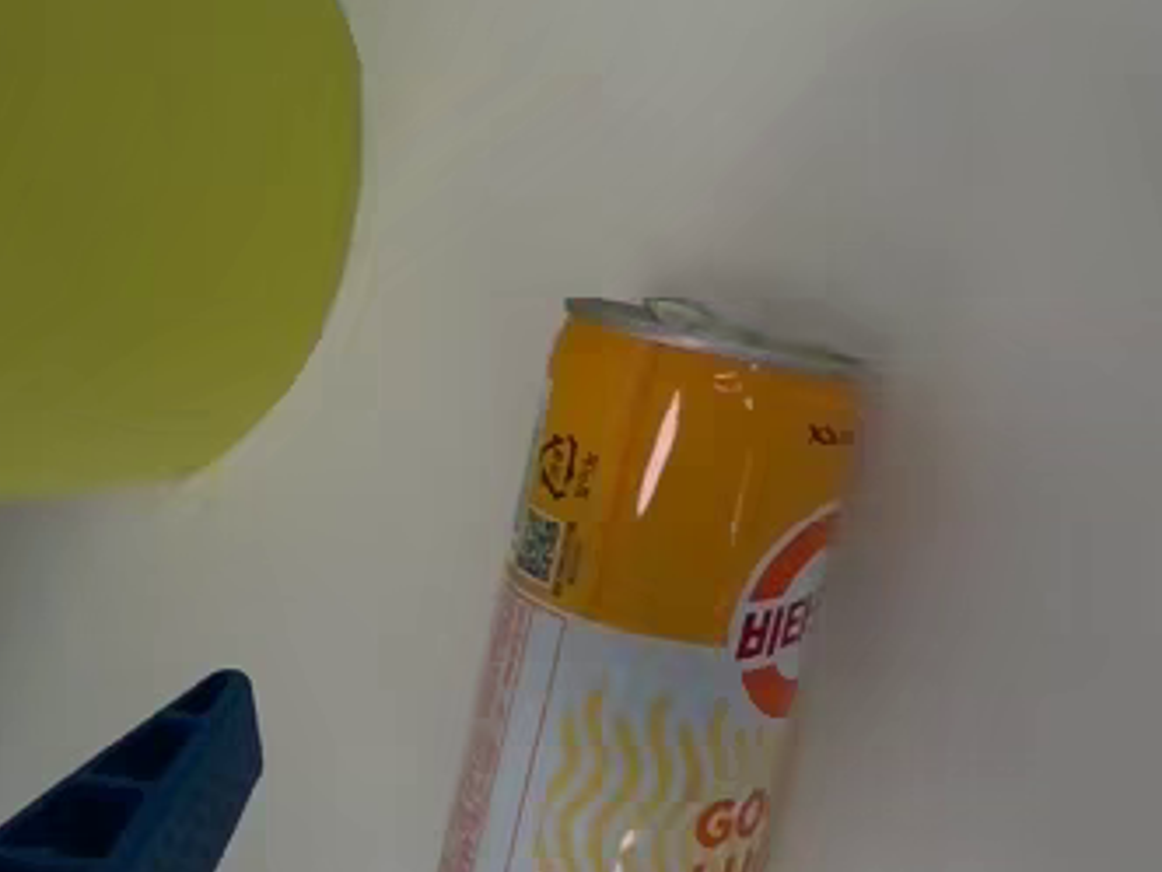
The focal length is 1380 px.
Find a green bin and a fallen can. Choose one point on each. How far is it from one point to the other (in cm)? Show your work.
Green bin: at (106, 159), depth ~ 26.6 cm
Fallen can: at (649, 754), depth ~ 20.8 cm
Difference across the image ~ 14.6 cm
Depth difference = 26.6 - 20.8 = 5.8 cm
Total distance = sqrt(difference across the image**2 + depth difference**2) = sqrt(14.6**2 + 5.8**2) = 15.7 cm
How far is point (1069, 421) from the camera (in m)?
0.225
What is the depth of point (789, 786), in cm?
24.5
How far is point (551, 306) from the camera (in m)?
0.287
